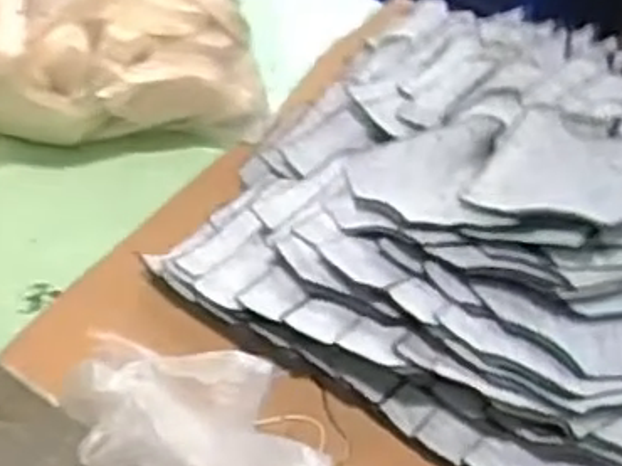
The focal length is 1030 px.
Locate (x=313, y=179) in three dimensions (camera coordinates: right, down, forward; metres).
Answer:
(0.002, -0.036, 0.688)

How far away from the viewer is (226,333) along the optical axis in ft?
2.039

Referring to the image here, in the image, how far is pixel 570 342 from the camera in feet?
1.929

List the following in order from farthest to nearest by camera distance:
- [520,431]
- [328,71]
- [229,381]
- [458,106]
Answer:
[328,71] → [458,106] → [520,431] → [229,381]

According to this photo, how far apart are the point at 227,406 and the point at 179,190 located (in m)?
0.255

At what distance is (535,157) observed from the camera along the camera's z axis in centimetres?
62.1

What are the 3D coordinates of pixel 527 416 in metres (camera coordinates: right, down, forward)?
(0.117, 0.099, 0.553)

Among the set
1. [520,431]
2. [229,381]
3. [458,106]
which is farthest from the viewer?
[458,106]

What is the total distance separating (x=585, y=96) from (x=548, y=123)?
5.4cm

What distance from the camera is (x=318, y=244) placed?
631 millimetres

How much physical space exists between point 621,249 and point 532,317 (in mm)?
67

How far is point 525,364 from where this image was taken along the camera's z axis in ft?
1.869

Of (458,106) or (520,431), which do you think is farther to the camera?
(458,106)

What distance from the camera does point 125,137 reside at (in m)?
0.776

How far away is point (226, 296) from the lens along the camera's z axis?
0.614 m

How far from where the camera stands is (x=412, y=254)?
60.7 centimetres

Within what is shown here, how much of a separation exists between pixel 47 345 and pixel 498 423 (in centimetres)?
27.5

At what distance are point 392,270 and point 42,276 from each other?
24.3cm

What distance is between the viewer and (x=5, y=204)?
0.710 metres

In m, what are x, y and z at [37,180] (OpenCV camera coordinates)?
(-0.189, -0.036, 0.722)

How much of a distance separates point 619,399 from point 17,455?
0.325m

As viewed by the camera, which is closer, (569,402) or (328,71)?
(569,402)

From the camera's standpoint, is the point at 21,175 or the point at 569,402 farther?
the point at 21,175
